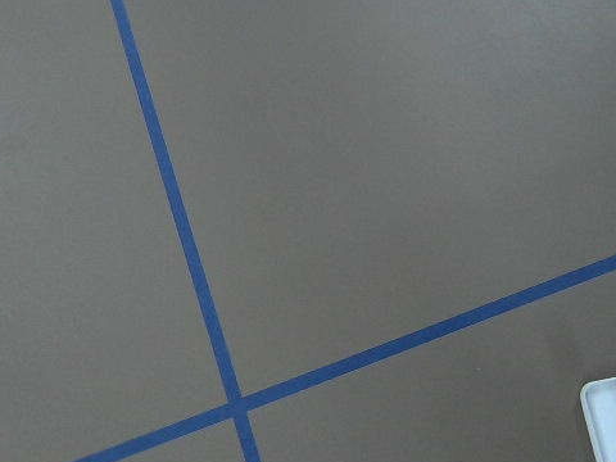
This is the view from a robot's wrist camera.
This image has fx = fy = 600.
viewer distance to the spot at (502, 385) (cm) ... 41.5
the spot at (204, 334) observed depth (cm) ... 43.9
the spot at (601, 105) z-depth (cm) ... 45.6
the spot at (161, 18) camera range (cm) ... 50.4
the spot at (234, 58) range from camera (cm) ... 49.0
